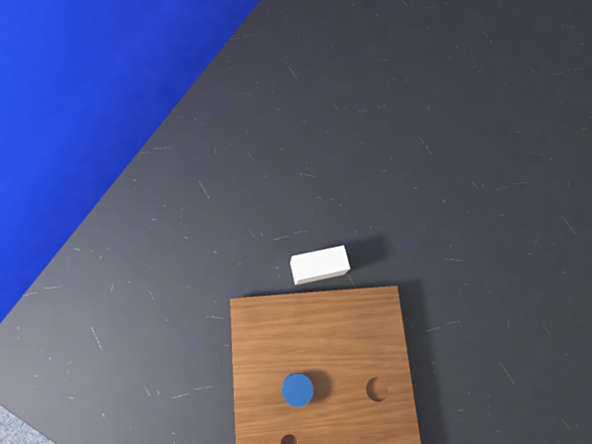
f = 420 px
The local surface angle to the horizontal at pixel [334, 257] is 0 deg.
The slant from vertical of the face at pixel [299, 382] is 90 deg.
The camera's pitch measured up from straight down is 17 deg.
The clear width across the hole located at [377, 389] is 3cm.
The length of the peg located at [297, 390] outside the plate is 2cm.
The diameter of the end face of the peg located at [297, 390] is 4cm.
